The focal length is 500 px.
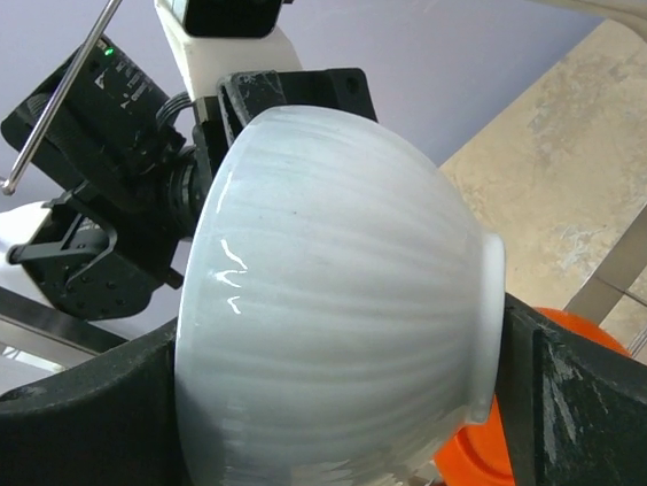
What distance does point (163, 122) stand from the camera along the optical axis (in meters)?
0.252

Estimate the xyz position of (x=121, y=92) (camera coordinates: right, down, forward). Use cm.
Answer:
(-9.4, -7.0, 24.0)

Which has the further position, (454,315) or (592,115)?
(592,115)

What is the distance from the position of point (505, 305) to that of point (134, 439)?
3.43 inches

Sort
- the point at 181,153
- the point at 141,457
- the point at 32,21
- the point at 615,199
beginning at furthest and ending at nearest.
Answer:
the point at 32,21 → the point at 615,199 → the point at 181,153 → the point at 141,457

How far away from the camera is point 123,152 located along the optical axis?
0.248 meters

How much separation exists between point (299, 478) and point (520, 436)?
0.166ft

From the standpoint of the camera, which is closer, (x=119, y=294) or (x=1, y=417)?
(x=1, y=417)

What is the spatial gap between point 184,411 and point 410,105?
0.517m

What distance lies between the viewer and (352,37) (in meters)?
0.518

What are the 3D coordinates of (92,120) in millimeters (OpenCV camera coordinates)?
(-105, -56, 237)

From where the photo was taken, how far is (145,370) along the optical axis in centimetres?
8.9

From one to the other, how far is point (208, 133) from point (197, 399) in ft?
0.415

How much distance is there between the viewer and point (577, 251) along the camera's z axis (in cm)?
35.3

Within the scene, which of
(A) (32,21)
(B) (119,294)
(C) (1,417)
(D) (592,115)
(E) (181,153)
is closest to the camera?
(C) (1,417)

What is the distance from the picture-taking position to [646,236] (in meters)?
0.246

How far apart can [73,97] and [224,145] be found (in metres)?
0.082

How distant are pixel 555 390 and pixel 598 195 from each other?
323 millimetres

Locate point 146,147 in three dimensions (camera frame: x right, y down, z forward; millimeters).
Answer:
(-86, -46, 251)

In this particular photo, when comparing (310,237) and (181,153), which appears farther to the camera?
(181,153)

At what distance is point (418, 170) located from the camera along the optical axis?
0.115 m

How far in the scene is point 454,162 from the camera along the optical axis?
0.545 m

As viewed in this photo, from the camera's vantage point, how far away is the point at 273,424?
9.4 centimetres
